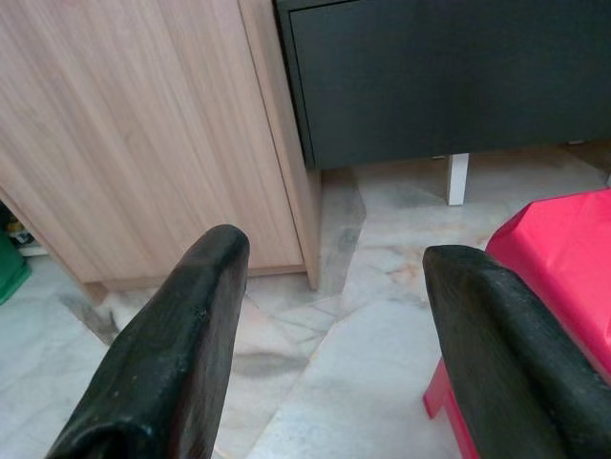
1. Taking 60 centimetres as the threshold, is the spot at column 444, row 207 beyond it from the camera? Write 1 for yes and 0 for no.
1
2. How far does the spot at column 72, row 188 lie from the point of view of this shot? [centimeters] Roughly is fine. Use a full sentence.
The camera's distance to the spot at column 72, row 188 comes out to 72 centimetres.
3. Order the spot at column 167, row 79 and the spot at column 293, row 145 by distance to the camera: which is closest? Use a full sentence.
For the spot at column 167, row 79 versus the spot at column 293, row 145, closer to the camera is the spot at column 167, row 79.
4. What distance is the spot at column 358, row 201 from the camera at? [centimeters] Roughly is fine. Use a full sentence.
The spot at column 358, row 201 lies at roughly 112 centimetres from the camera.
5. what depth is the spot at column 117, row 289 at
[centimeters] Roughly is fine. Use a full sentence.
Looking through the camera, the spot at column 117, row 289 is about 95 centimetres away.
